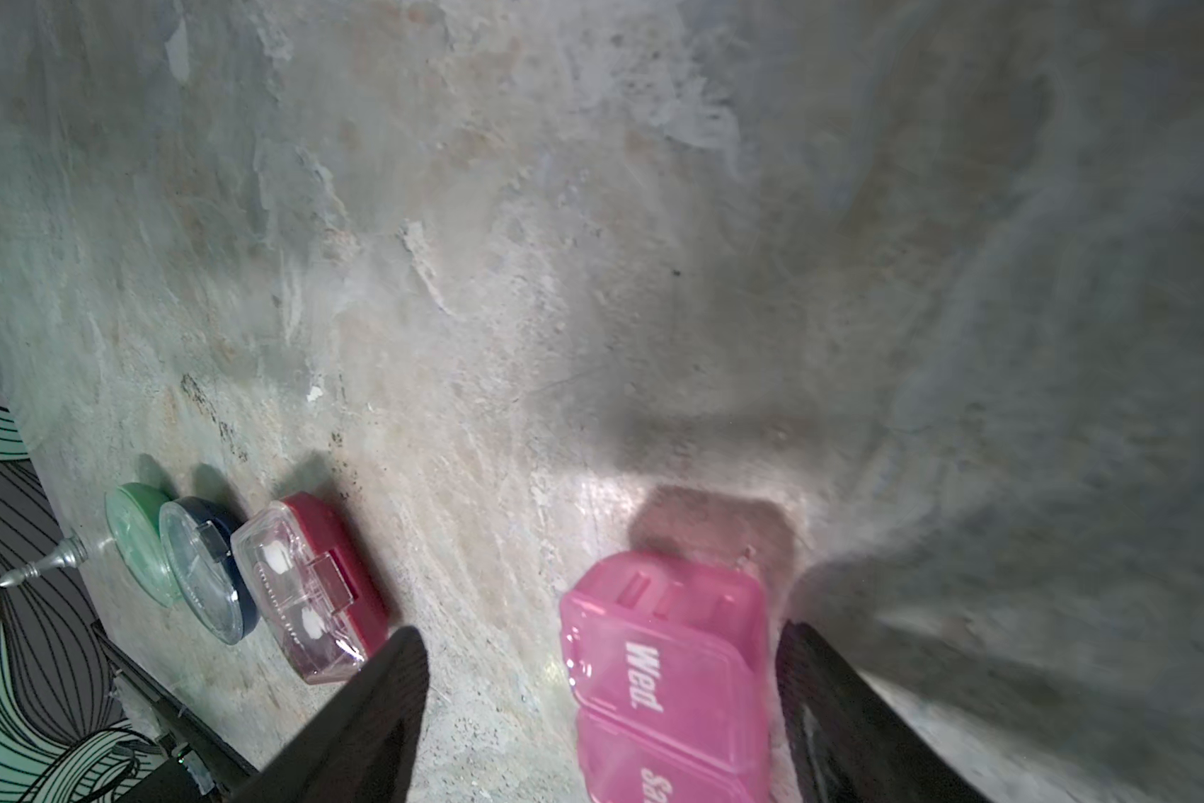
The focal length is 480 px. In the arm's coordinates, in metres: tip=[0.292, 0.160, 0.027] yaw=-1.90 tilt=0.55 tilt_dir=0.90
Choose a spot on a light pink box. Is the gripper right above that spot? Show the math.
Light pink box: at (664, 665)
Going straight down, the gripper lands at: (598, 641)
Gap right in the image ~ 0.014 m
Gap up in the image ~ 0.002 m
Image right, in the arm's axes = (cos(yaw), sin(yaw)) = (cos(-1.90), sin(-1.90)) = (-0.323, -0.946)
Image up, in the arm's axes = (-sin(yaw), cos(yaw)) = (0.946, -0.323)
Move = gap right * image right + gap up * image up = 0.014 * (-0.323, -0.946) + 0.002 * (0.946, -0.323) = (-0.003, -0.014) m
Target = tip + move = (0.292, 0.160) + (-0.003, -0.014) = (0.289, 0.146) m
Distance to move = sqrt((-0.003)**2 + (-0.014)**2) = 0.014 m
Lined up (within 0.02 m)? 0.014 < 0.02, so yes
